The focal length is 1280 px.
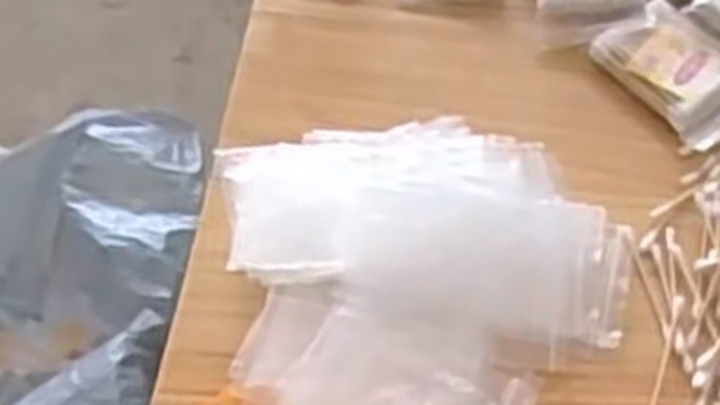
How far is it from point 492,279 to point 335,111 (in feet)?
0.526

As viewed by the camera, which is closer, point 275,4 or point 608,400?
point 608,400

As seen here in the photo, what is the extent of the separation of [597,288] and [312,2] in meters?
0.236

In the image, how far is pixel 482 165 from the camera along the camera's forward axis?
0.602m

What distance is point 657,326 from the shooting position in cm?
56.3

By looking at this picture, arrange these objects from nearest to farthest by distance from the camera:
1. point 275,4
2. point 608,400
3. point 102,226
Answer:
point 608,400 → point 275,4 → point 102,226

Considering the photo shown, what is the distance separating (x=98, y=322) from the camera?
1.059 metres

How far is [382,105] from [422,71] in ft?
0.093

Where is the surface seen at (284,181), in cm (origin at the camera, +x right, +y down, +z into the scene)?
(-3.3, -0.9, 59.4)

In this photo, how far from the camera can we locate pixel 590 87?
65.5cm

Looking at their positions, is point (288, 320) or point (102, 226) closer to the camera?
point (288, 320)

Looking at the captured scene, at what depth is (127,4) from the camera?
4.694 ft

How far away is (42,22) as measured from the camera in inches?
55.41

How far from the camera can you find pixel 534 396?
550 mm

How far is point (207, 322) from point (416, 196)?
11.0cm

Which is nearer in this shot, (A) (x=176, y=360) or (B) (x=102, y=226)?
(A) (x=176, y=360)

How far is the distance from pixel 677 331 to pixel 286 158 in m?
0.195

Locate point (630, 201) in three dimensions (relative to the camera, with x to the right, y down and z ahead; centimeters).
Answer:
(13.1, -0.1, 61.4)

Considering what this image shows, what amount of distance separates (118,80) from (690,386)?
967mm

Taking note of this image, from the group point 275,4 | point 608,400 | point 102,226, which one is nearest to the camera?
point 608,400

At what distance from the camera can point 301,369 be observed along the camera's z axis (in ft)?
1.832

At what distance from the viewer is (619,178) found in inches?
24.74

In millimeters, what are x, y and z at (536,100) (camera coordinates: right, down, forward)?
(91, -53, 664)
